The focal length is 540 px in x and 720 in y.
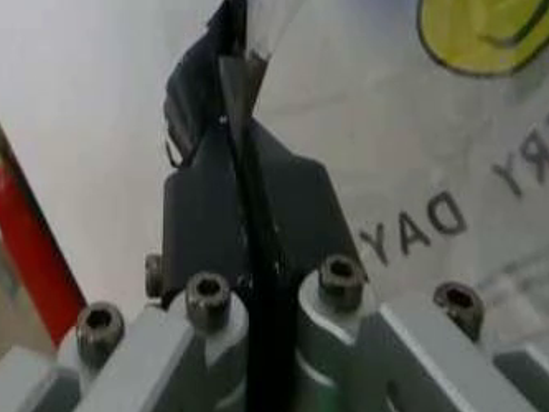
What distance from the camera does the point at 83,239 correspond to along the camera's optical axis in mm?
870

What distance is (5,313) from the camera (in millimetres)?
1790

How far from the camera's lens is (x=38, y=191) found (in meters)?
0.881

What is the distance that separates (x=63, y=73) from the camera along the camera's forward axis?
70.0 centimetres

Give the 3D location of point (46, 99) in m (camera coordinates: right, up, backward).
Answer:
(-0.339, 0.118, -0.749)

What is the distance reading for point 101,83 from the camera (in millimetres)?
667

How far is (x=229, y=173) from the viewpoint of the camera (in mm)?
120

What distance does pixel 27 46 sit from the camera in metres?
0.718

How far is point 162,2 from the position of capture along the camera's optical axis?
1.826ft

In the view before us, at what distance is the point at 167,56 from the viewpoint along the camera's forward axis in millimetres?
585
